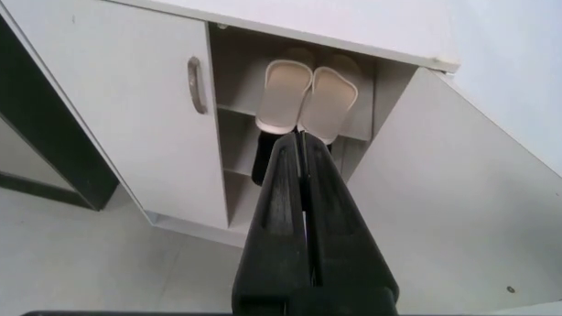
Q: Okay, pixel (x=232, y=94) versus pixel (x=224, y=157): which one's closer to the camera?
A) pixel (x=224, y=157)
B) pixel (x=232, y=94)
A: B) pixel (x=232, y=94)
Q: How far back from the lens is pixel (x=124, y=120)?
A) 1255 mm
B) 573 mm
C) 262 mm
D) 2749 mm
A: B) 573 mm
Q: Of the two, pixel (x=47, y=83) and pixel (x=78, y=63), which is closest to the camera?
A) pixel (x=78, y=63)
B) pixel (x=47, y=83)
A: A) pixel (x=78, y=63)
